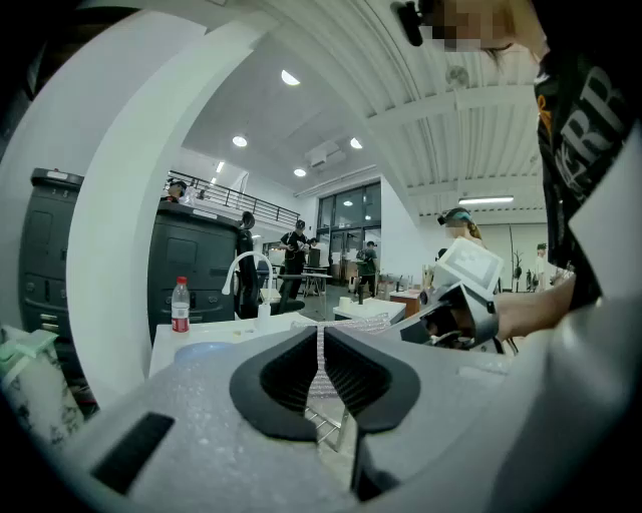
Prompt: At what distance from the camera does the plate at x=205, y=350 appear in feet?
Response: 1.3 ft

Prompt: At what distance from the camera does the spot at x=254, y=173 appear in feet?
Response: 19.8 ft

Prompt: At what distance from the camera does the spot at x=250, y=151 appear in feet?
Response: 16.0 ft

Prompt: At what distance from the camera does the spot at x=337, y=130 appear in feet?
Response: 12.9 ft

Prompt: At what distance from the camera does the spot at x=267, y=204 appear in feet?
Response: 22.2 ft

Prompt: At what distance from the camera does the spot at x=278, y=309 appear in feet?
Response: 3.8 ft

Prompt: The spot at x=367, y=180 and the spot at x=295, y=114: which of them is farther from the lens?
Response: the spot at x=367, y=180

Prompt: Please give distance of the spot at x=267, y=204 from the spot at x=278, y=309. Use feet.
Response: 21.8 ft

